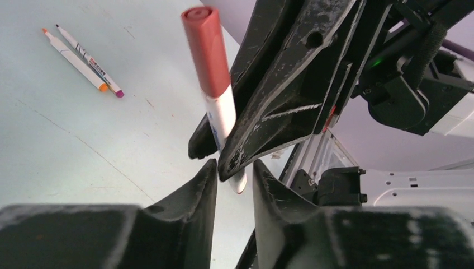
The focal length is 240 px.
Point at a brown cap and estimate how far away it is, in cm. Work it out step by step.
Pixel: (199, 18)
Opposite edges: (192, 56), (224, 47)
Size in pixels = √((224 - 192)² + (56 - 47)²) = 33 px
Physical size ≈ 1.1 cm
Distance = focal length × physical size / size in pixels = 240 × 1.1 / 33 = 8.0 cm
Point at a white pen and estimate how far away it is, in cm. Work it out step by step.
Pixel: (114, 87)
Opposite edges: (58, 25), (122, 96)
Size in pixels = √((122 - 58)² + (96 - 25)²) = 96 px
Physical size ≈ 13.4 cm
Distance = focal length × physical size / size in pixels = 240 × 13.4 / 96 = 33.5 cm
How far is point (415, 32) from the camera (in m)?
0.179
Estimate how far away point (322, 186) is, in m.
0.388
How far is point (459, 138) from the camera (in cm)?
54.6
